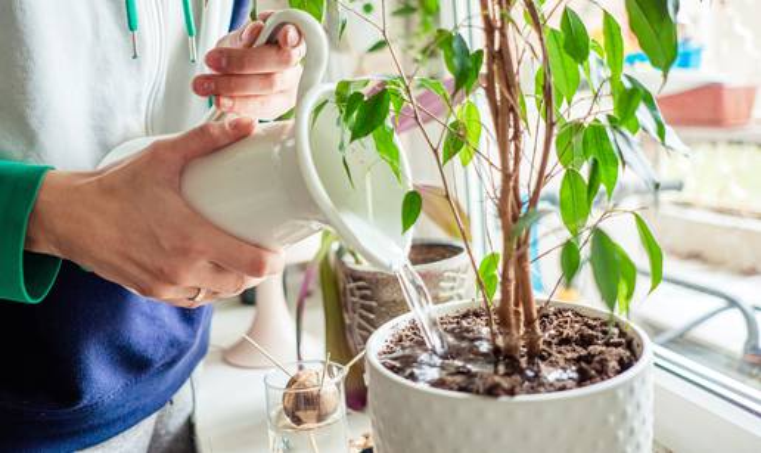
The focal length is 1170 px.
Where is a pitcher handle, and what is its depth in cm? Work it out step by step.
Position in the image: (310, 40)
Opposite edges: (213, 120), (319, 22)
Span in the image = √((319 - 213)² + (120 - 22)²) = 144 px
Real span ≈ 10.0 cm
Depth = focal length × real span / span in the image = 1170 × 10.0 / 144 = 81.2 cm
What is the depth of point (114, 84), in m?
1.049
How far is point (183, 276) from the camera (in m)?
0.856
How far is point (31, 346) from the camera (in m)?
1.016
